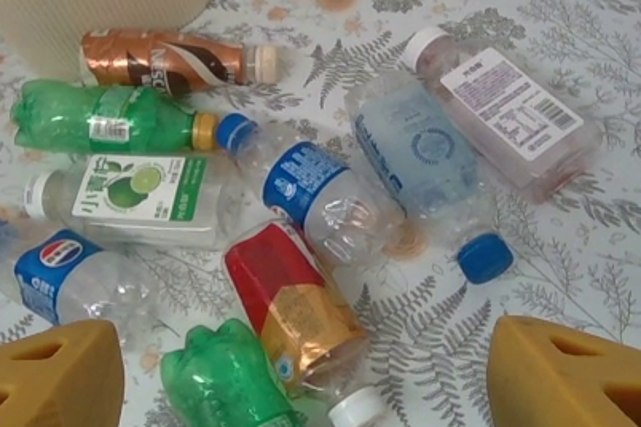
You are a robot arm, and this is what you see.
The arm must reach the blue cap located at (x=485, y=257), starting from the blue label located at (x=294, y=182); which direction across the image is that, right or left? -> right
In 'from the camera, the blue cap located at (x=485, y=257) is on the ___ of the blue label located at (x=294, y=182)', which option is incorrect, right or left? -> left
